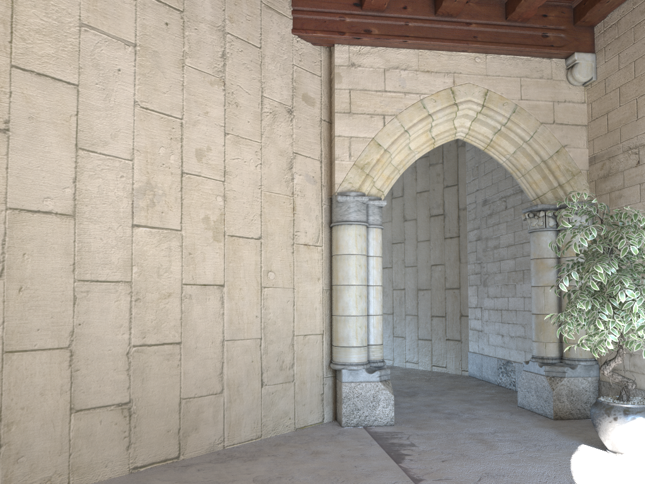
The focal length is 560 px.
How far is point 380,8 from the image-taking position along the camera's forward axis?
424 cm

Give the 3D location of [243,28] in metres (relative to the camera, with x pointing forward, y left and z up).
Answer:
(3.81, 0.54, 1.64)

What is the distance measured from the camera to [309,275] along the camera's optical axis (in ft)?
13.9

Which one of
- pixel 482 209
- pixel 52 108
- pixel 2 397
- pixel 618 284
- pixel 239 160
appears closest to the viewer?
pixel 2 397

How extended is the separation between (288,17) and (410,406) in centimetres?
337

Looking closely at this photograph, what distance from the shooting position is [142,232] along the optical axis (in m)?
3.15

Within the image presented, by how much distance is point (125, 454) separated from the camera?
302cm

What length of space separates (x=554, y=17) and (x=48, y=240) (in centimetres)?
412

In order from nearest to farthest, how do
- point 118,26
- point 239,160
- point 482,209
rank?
1. point 118,26
2. point 239,160
3. point 482,209

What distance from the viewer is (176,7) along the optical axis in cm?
339

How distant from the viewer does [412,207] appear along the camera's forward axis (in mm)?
7875

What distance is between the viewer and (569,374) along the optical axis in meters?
4.41

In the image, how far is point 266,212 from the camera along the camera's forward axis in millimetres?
3907

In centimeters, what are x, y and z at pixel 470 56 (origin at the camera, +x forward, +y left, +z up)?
(452, -120, 171)

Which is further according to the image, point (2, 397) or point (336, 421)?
point (336, 421)

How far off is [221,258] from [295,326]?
2.76ft

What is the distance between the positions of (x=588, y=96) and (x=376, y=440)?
3.28 meters

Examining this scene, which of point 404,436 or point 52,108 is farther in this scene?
point 404,436

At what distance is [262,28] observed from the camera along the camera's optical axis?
12.9 feet

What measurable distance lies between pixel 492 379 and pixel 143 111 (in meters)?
4.80

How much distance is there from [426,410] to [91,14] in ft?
12.4

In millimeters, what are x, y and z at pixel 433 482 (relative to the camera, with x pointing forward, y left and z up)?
(2877, -573, -1105)

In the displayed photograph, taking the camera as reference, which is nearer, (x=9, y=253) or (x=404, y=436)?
(x=9, y=253)
